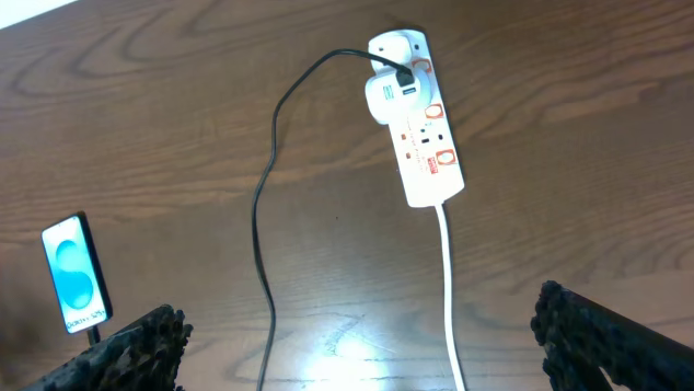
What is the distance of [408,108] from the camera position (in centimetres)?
37.4

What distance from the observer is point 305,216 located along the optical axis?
447 millimetres

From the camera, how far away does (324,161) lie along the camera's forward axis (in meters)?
0.45

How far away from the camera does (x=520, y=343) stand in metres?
0.39

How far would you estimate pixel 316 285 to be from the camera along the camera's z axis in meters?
0.44

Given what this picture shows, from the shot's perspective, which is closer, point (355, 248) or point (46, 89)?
point (355, 248)

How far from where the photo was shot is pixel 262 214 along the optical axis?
1.505 feet

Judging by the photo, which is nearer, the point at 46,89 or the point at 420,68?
the point at 420,68

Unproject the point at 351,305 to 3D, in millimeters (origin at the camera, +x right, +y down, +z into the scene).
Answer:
(6, 132, 431)

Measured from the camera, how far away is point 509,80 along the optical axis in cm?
41.0

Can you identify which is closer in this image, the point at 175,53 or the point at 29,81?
the point at 175,53

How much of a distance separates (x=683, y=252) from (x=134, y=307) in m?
0.66

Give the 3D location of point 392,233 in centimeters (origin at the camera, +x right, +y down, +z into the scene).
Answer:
(5.4, 4.6, 42.6)

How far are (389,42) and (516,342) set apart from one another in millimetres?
366

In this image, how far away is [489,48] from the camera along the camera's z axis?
0.42 meters

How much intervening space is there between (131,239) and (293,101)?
0.30 metres

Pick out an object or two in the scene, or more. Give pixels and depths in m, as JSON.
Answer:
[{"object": "socket", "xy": [419, 129], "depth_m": 0.400}, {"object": "white plug", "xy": [386, 90], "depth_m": 0.376}]

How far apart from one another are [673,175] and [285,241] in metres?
0.44
